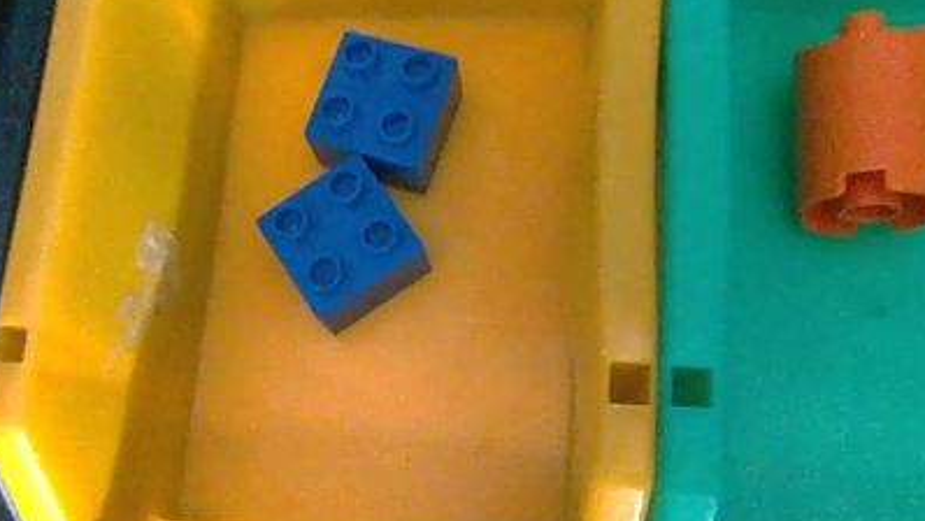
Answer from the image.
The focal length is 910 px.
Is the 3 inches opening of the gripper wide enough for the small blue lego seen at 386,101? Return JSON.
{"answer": true}
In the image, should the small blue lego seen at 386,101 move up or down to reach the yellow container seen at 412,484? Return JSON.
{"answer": "down"}
